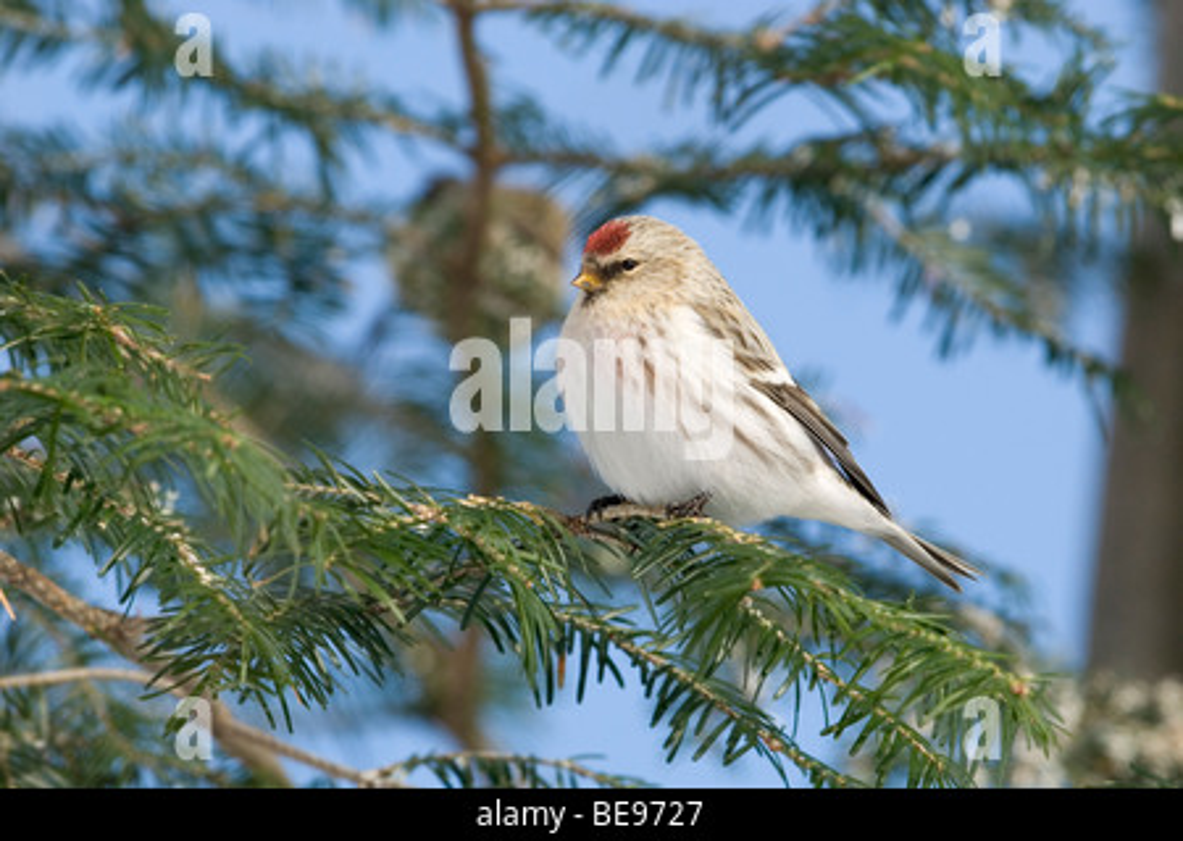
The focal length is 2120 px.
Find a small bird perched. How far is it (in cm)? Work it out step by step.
Location: (705, 400)
Opposite edges: (579, 279), (952, 584)
Span in pixels = sqrt((952 - 579)**2 + (584 - 279)**2) = 482 px
True span ~ 11.8 cm
Distance = focal length * true span / span in pixels = 2120 * 11.8 / 482 = 51.9 cm
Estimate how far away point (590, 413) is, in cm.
51.0
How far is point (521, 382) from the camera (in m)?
0.64
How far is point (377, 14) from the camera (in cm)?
63.3
